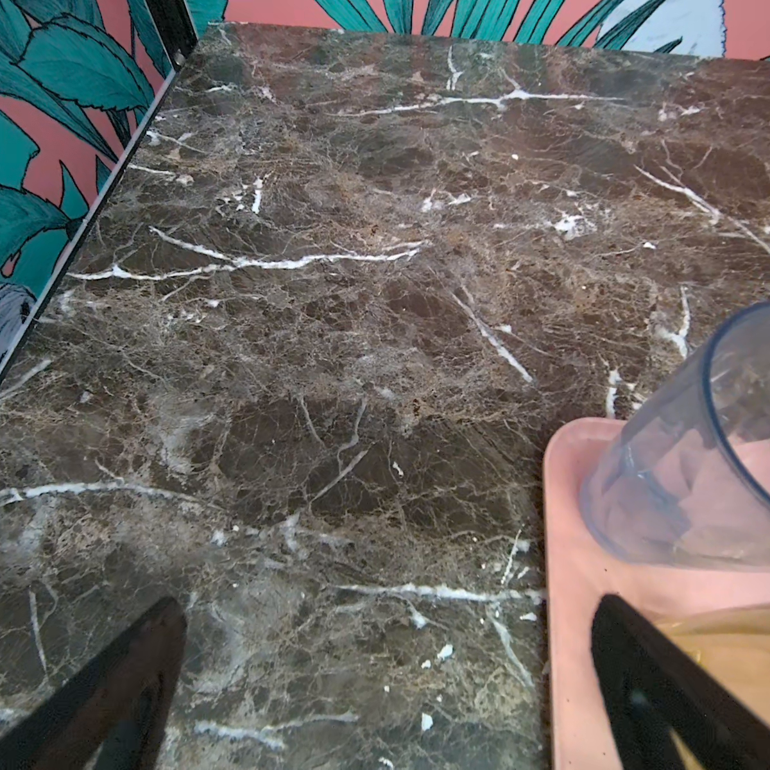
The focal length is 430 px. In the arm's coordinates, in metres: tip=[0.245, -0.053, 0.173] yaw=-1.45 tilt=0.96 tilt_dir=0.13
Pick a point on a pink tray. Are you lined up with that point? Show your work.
Pink tray: pixel (668, 591)
Where the gripper would land if lowered vertically: (379, 622)
Error right in the picture ≈ 0.160 m
Error up in the picture ≈ 0.013 m
Picture right, in the arm's axes = (cos(yaw), sin(yaw)) = (cos(-1.45), sin(-1.45)) = (0.121, -0.993)
Picture up, in the arm's axes = (-sin(yaw), cos(yaw)) = (0.993, 0.121)
Move = error right * picture right + error up * picture up = 0.160 * (0.121, -0.993) + 0.013 * (0.993, 0.121) = (0.032, -0.157) m
Target = tip + move = (0.245, -0.053) + (0.032, -0.157) = (0.277, -0.210) m
Length of the move = sqrt(0.032^2 + (-0.157)^2) = 0.160 m
Lined up (within 0.02 m)? 0.160 >= 0.02, so no
